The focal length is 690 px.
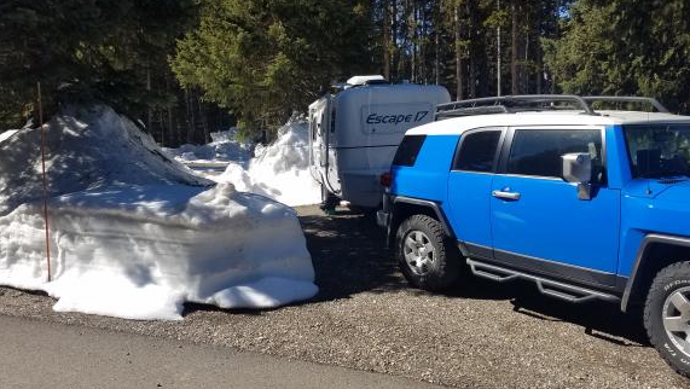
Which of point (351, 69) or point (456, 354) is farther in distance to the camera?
point (351, 69)

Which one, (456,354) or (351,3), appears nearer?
(456,354)

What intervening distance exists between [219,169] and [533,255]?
20051 millimetres

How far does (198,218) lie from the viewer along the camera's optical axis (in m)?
6.93

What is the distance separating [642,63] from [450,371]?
13292 millimetres

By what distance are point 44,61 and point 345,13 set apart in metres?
12.0

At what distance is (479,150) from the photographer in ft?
22.1

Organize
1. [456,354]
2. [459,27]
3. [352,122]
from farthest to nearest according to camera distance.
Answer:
[459,27], [352,122], [456,354]

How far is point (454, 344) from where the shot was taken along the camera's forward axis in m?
5.56

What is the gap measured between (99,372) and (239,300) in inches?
71.8

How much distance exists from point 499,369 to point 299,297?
8.24 feet

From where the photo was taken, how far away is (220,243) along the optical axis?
6.99m

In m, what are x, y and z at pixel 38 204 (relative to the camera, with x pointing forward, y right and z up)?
(7.86, -3.50, -0.12)

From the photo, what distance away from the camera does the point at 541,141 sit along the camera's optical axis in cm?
610

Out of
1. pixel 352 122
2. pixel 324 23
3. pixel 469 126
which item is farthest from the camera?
pixel 324 23

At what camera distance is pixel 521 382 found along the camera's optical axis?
189 inches

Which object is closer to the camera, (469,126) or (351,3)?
(469,126)

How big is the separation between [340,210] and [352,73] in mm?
7908

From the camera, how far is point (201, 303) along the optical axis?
6792 millimetres

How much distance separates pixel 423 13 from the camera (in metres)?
42.8

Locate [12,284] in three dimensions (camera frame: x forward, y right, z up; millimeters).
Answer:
(7641, -3676, -996)

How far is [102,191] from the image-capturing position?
8.16 metres

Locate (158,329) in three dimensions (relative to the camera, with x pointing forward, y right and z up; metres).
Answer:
(6.13, -1.65, -1.19)
